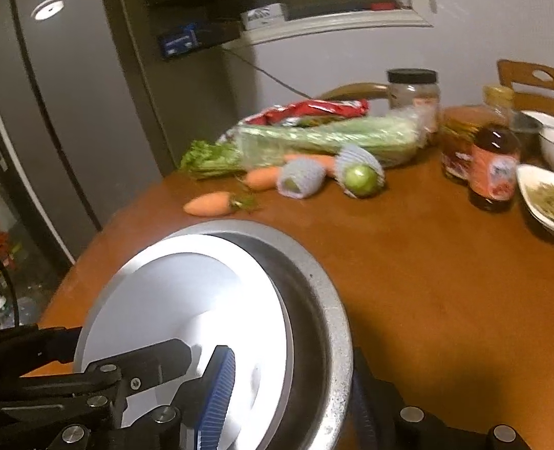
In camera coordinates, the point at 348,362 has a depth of 9.6 centimetres.
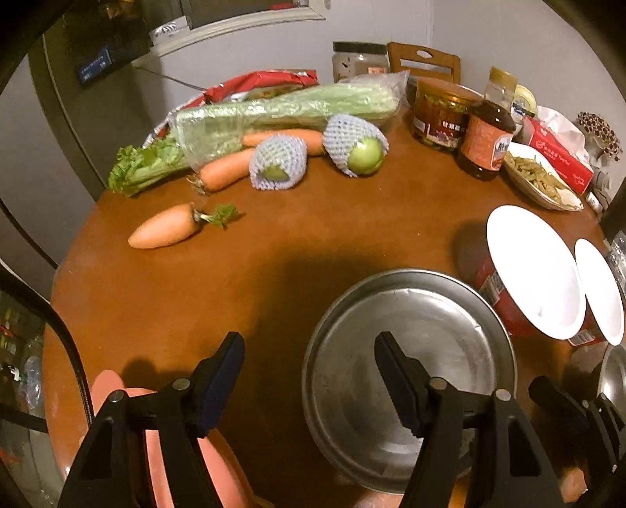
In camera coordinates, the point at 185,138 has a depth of 21.2 centimetres.
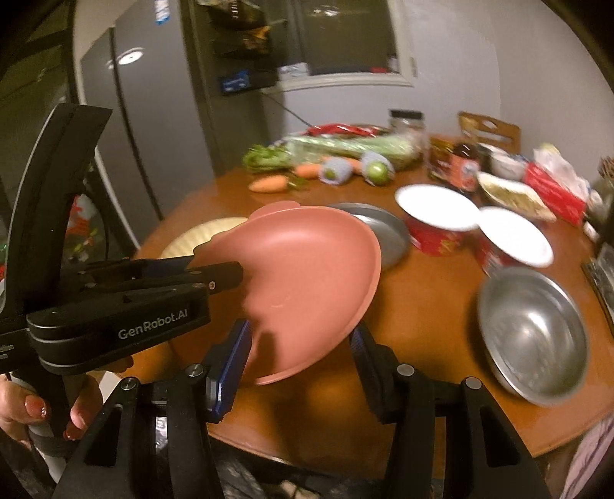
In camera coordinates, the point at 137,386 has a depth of 6.1 centimetres.
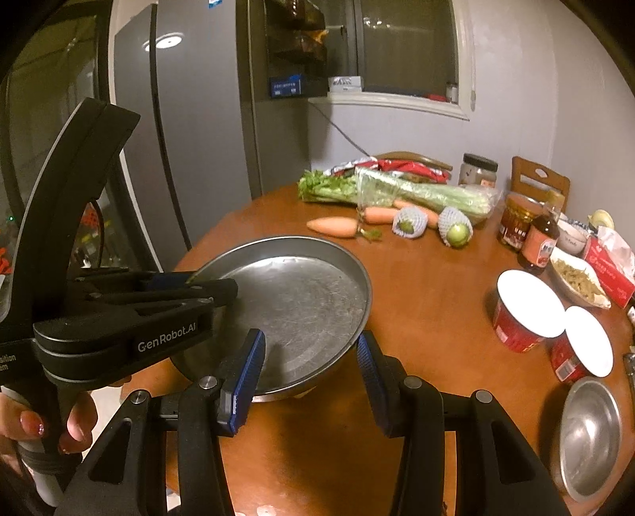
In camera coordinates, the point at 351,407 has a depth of 18.4 centimetres.
